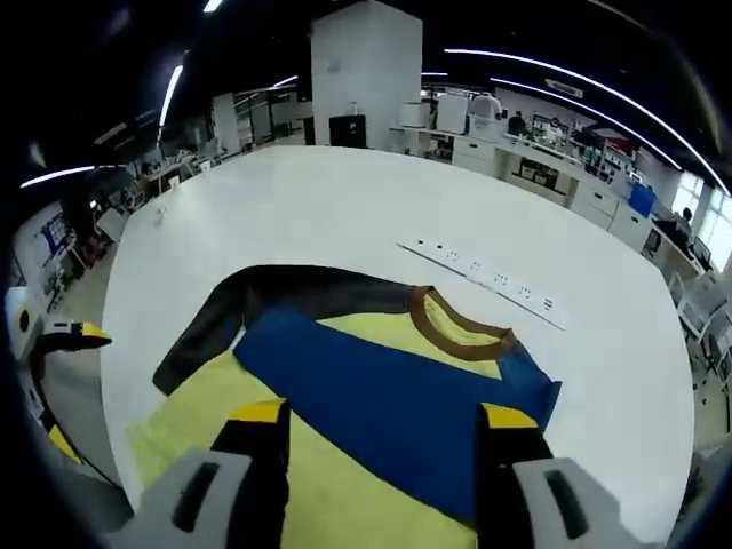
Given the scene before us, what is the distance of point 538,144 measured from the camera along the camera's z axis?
10.729 ft

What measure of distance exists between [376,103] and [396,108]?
11.14 inches

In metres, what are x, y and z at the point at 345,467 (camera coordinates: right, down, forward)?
(-0.027, 0.144, 0.161)

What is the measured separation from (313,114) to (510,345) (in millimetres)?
3332

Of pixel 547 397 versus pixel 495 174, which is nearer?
pixel 547 397

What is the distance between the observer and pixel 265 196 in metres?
0.595

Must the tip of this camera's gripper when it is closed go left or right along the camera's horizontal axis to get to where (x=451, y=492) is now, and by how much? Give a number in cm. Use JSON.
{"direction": "right", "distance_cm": 4.8}

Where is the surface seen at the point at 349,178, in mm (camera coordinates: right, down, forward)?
(-87, -342, 660)

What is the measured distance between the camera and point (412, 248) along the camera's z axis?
0.387 meters

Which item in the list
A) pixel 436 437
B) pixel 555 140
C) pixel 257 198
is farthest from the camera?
pixel 555 140

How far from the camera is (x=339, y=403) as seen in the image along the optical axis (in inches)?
7.93

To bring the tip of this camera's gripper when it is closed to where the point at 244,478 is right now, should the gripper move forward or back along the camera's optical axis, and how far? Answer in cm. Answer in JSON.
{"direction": "back", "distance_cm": 8.1}

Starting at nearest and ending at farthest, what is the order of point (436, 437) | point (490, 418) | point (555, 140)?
point (490, 418) < point (436, 437) < point (555, 140)

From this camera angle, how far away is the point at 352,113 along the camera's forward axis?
2.059 m

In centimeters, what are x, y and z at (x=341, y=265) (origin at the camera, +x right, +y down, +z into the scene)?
(-5.5, -4.1, 35.5)

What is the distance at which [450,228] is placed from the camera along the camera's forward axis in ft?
1.450

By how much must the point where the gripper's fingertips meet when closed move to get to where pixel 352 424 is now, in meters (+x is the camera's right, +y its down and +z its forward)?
(-0.033, 0.059, 0.059)

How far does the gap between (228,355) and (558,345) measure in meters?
0.408

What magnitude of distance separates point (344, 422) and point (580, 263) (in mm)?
527

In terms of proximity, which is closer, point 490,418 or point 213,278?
point 490,418

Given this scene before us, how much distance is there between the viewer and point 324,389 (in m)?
0.211

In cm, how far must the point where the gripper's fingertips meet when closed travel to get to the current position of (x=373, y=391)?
9.2

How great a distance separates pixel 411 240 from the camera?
0.405 meters

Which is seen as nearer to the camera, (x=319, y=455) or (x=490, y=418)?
(x=490, y=418)

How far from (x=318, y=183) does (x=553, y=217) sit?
692 mm

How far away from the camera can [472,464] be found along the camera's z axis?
0.154m

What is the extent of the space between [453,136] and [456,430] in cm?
227.2
